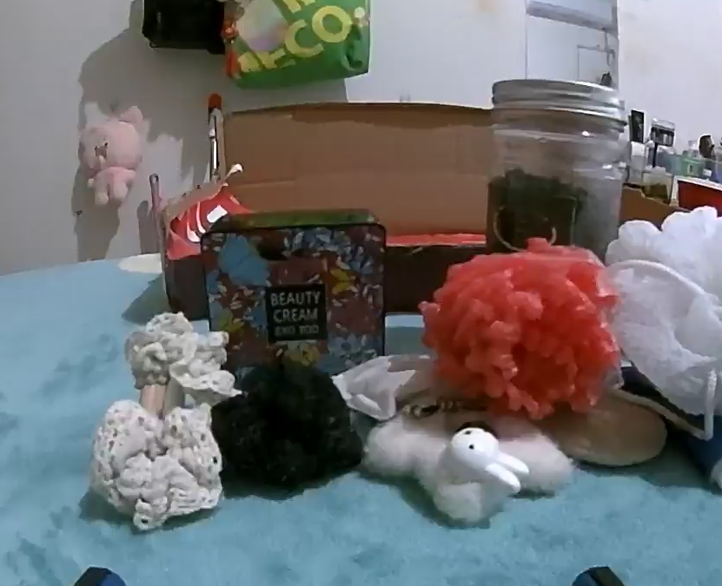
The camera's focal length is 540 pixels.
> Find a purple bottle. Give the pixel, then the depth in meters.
Not in this picture.
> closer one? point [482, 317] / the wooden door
Not in the image.
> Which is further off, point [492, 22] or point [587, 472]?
point [492, 22]
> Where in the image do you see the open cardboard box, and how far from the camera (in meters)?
[347, 166], 0.52 m
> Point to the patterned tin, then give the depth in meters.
[294, 292], 0.20 m
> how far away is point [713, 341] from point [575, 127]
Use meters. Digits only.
0.09
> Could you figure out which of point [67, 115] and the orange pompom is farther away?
point [67, 115]
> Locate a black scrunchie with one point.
[286, 439]
